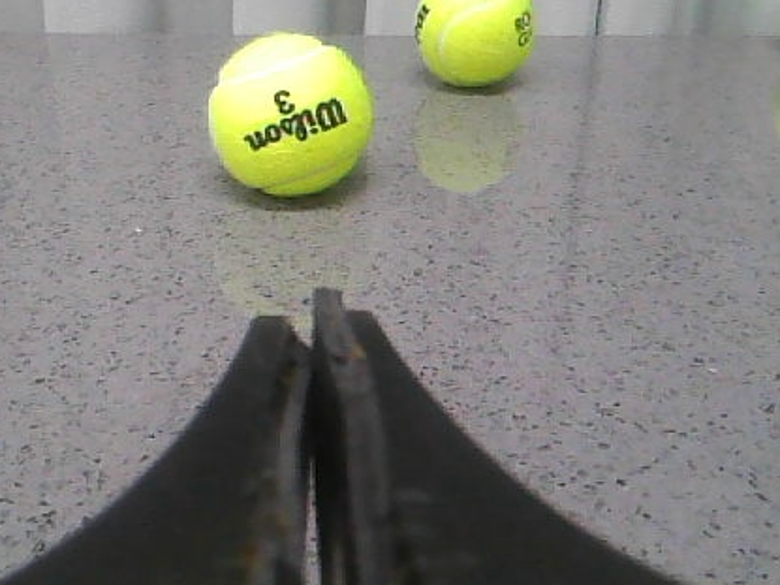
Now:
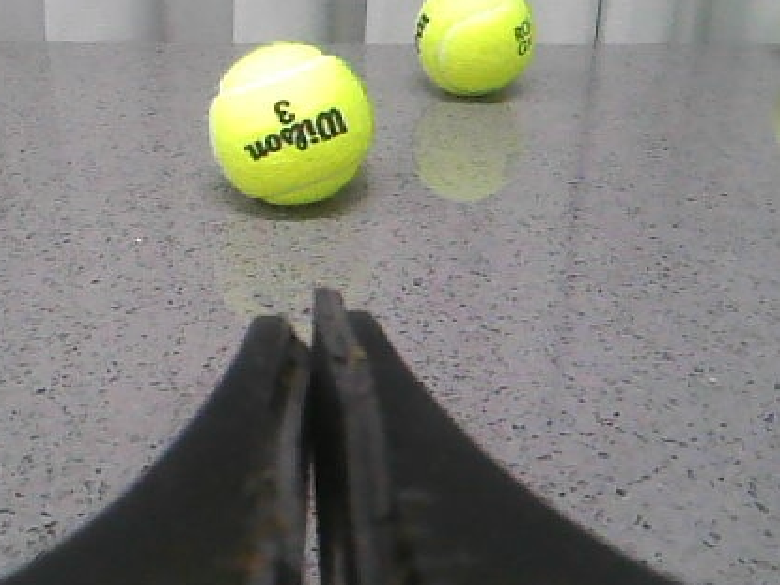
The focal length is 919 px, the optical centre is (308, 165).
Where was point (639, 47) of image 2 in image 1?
[640, 39]
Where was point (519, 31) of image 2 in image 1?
[520, 22]
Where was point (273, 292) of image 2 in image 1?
[272, 282]
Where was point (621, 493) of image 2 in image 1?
[621, 483]
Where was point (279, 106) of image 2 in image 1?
[278, 96]
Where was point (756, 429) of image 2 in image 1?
[756, 420]
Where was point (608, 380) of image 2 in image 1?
[608, 371]
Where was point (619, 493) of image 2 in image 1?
[619, 483]
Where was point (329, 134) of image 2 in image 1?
[329, 124]
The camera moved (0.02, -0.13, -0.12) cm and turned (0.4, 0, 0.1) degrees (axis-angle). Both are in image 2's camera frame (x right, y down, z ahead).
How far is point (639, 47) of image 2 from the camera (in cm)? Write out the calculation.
In image 1: (640, 39)
Lens distortion: small
Without the rotation = (640, 39) rotated by (-0.4, 0, -0.1) degrees = (639, 45)
Disparity in y = 45 - 47 = -2 px, too small to triangulate
Depth by eye ~ 65.8 cm
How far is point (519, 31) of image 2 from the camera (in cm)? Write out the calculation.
In image 1: (520, 22)
Lens distortion: small
Without the rotation = (520, 22) rotated by (-0.4, 0, -0.1) degrees = (520, 28)
Disparity in y = 28 - 31 = -3 px, too small to triangulate
Depth by eye ~ 53.3 cm
